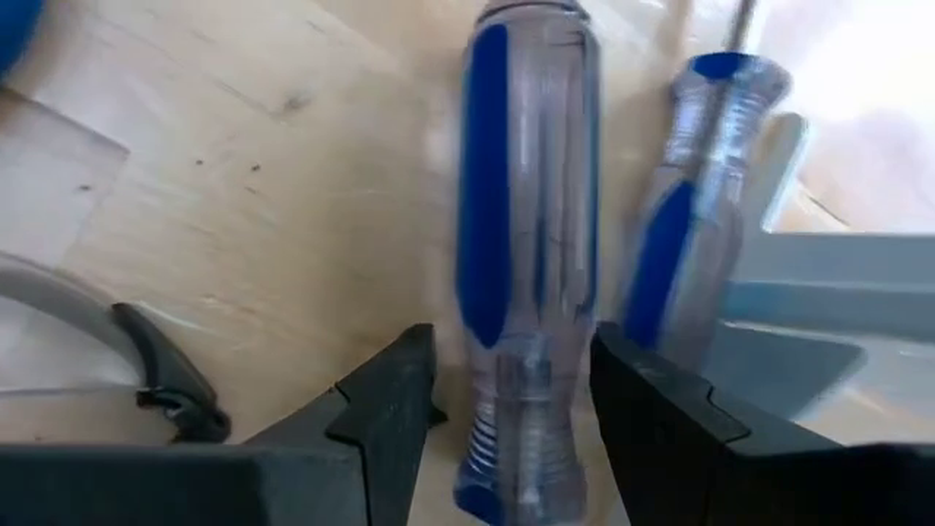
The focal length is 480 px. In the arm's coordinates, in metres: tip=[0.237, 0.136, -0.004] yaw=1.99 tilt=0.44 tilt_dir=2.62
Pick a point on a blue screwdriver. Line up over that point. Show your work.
Blue screwdriver: pixel (529, 249)
Going straight down, the gripper lands at: (514, 349)
Offset right in the picture ≈ -0.004 m
Offset up in the picture ≈ 0.025 m
Picture right, in the arm's axes = (cos(yaw), sin(yaw)) = (cos(1.99), sin(1.99)) = (-0.407, 0.913)
Picture up, in the arm's axes = (-sin(yaw), cos(yaw)) = (-0.913, -0.407)
Move = offset right × picture right + offset up × picture up = -0.004 × (-0.407, 0.913) + 0.025 × (-0.913, -0.407) = (-0.021, -0.014) m
Goal = tip + move = (0.237, 0.136) + (-0.021, -0.014) = (0.216, 0.122) m
Distance to move = √((-0.021)² + (-0.014)²) = 0.025 m
Lined up already (within 0.02 m)? 0.025 ≥ 0.02, so no
